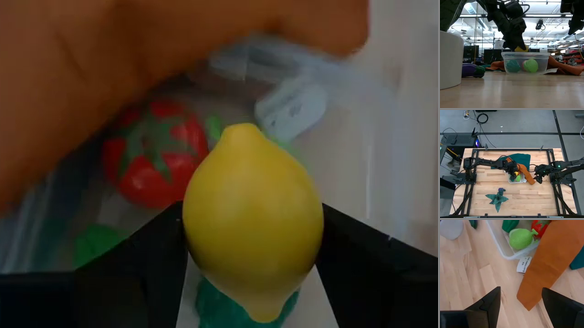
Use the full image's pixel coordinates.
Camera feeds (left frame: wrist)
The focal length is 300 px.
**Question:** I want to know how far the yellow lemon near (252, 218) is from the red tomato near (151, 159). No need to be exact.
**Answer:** 7 cm

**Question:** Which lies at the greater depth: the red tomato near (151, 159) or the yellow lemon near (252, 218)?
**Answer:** the red tomato

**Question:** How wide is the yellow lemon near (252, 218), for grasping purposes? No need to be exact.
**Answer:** 5 cm

